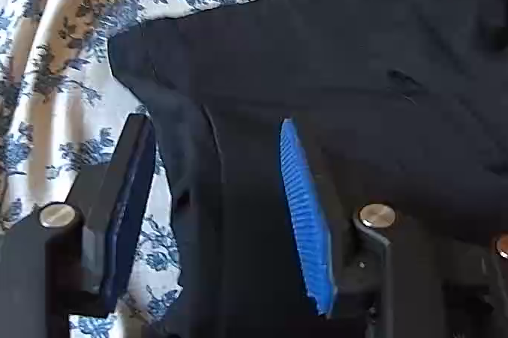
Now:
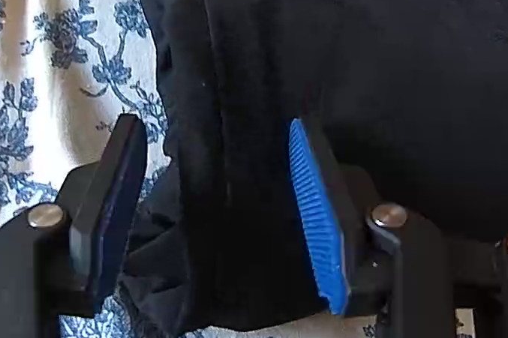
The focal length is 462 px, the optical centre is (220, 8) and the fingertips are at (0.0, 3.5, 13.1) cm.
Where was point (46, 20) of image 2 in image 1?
[71, 150]
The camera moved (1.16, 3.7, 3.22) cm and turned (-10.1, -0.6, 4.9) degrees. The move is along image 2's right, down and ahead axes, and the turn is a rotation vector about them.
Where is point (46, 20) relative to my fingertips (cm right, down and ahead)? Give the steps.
In image 1: (71, 150)
Lens distortion: too large to triangulate
Estimated depth ≈ 22.3 cm
Right of the camera ≈ -8.8 cm
Down from the camera ≈ 0.6 cm
Offset = (right, down, depth) - fingertips = (-8.8, 0.6, 22.3) - (0.0, 3.5, 13.1) = (-8.8, -2.9, 9.2) cm
Would the fingertips close on that exact spot? no
